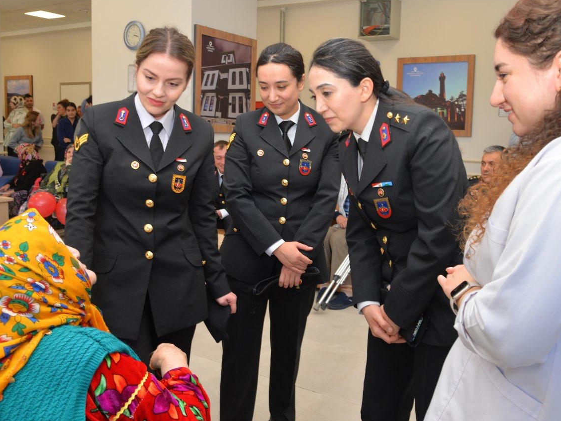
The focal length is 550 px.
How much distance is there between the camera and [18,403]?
1.06m

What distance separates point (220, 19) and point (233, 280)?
477cm

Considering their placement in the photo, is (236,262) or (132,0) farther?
(132,0)

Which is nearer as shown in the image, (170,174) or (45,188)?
(170,174)

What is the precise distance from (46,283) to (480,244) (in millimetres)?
867

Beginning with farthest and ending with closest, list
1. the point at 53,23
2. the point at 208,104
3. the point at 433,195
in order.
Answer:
the point at 53,23 > the point at 208,104 > the point at 433,195

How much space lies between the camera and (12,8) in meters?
10.3

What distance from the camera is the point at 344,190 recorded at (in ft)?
16.5

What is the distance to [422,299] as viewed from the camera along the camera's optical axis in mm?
1606

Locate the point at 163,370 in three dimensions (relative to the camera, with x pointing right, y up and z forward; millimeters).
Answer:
(-279, -383, 1339)

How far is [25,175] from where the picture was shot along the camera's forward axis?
7637 millimetres

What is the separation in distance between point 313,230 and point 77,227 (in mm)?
907

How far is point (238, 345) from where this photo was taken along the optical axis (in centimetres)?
231

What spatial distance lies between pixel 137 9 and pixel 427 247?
5746mm

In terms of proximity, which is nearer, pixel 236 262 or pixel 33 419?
pixel 33 419

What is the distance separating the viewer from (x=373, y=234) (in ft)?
6.15

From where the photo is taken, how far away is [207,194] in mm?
1956

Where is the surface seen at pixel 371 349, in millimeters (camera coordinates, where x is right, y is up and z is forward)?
(300, -459, 1830)

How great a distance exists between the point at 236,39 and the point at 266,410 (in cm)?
481

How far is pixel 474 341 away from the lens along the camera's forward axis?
102 cm

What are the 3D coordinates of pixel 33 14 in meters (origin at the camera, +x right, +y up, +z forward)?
(-4.93, 3.90, 11.07)

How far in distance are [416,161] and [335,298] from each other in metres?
3.31

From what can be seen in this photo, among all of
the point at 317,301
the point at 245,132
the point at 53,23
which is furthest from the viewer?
the point at 53,23
